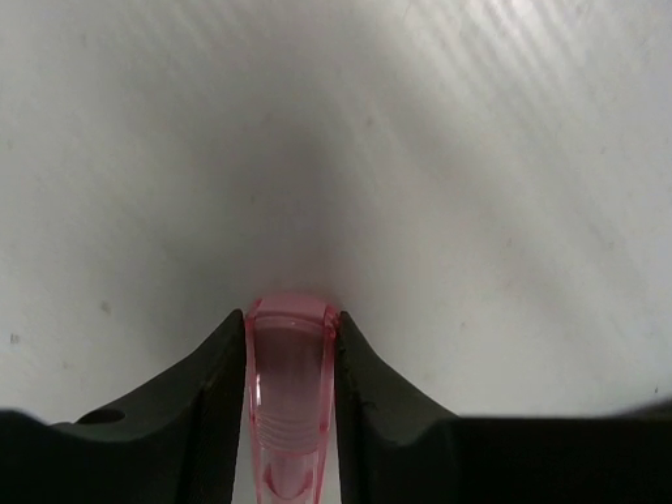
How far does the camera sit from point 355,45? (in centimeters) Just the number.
11.9

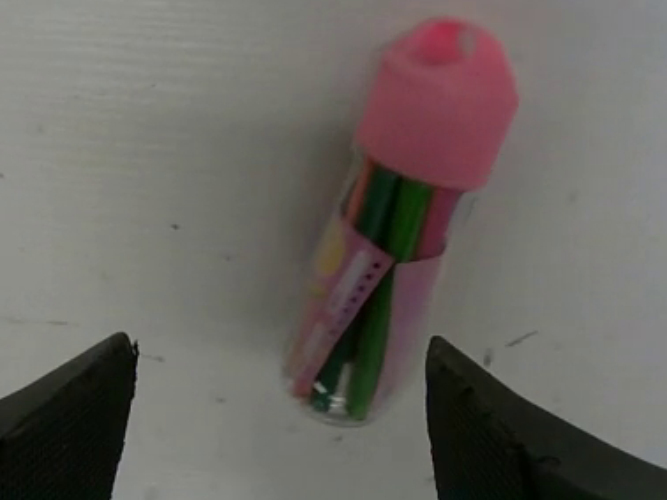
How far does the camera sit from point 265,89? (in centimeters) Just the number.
22.2

